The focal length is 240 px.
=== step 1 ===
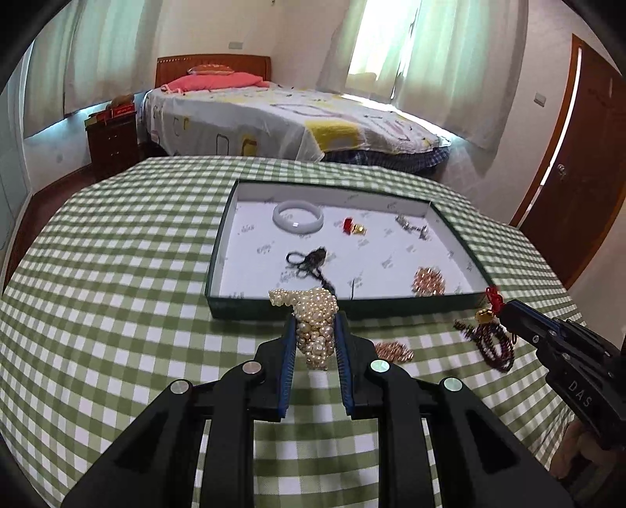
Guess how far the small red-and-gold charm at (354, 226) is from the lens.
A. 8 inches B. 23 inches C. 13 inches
C.
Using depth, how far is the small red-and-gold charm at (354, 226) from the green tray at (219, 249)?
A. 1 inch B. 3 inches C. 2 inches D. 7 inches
D.
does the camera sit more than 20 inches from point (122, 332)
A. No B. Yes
A.
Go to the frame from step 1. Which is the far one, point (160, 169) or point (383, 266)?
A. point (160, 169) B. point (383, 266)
A.
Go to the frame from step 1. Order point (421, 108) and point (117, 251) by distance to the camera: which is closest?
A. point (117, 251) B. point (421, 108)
A.
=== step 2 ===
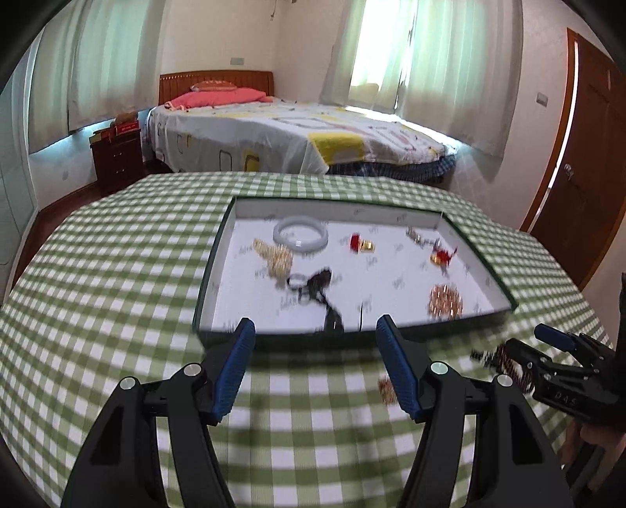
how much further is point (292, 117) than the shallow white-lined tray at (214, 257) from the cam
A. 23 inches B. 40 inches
A.
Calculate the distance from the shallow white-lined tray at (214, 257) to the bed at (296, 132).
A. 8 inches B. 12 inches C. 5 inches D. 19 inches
D.
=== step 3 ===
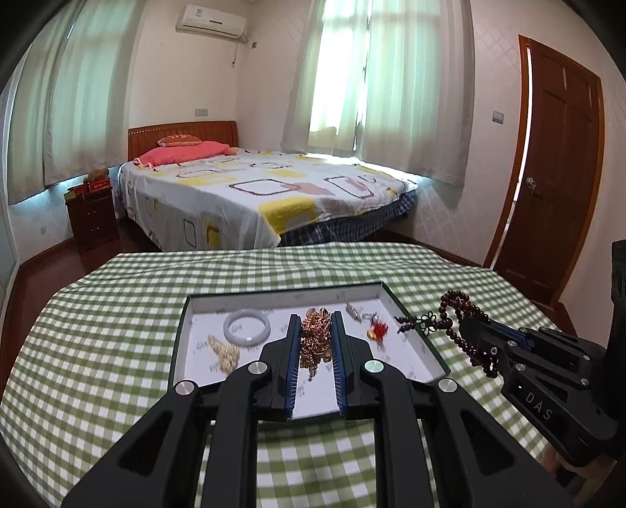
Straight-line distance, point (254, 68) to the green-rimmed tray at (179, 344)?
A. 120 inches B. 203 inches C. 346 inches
A.
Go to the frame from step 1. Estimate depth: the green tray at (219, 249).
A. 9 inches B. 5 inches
A.
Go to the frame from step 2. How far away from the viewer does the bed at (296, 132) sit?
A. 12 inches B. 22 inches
B.
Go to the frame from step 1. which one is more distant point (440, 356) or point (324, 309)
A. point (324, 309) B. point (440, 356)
B.
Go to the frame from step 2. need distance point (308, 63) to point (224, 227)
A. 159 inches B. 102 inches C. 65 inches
B.
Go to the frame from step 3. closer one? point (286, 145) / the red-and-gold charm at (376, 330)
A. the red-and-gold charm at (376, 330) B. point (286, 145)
A.
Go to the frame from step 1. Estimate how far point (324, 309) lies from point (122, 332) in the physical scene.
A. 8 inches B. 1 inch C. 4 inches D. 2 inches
A.
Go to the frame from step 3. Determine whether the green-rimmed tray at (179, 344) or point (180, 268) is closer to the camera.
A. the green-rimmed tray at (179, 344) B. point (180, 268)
A.
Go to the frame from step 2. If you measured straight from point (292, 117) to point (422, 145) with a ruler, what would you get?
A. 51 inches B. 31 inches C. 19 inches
B.
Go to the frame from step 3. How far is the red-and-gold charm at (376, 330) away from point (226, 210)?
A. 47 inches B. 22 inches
B.
